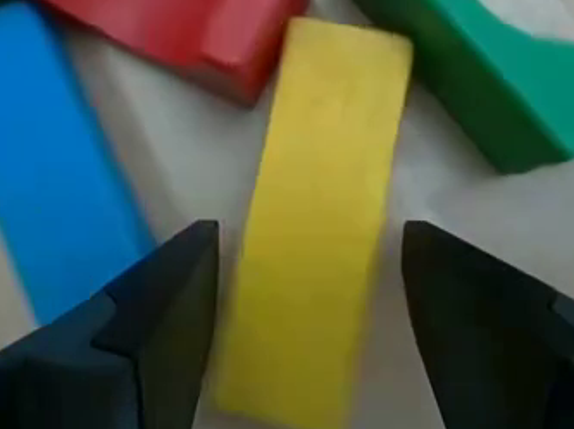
- If the yellow block at pixel (292, 340) and the long blue block at pixel (76, 236) are sorted by x with reverse=False, which ends up last, the long blue block at pixel (76, 236) or the yellow block at pixel (292, 340)?
- the yellow block
- If the long blue block at pixel (76, 236) were slid straight toward the yellow block at pixel (292, 340), would it move left or right across the image?
- right
- Sorting the long blue block at pixel (76, 236) and the yellow block at pixel (292, 340) by pixel row counted from the top, smallest first, which ends up first in the list: the long blue block at pixel (76, 236) or the yellow block at pixel (292, 340)?
- the long blue block
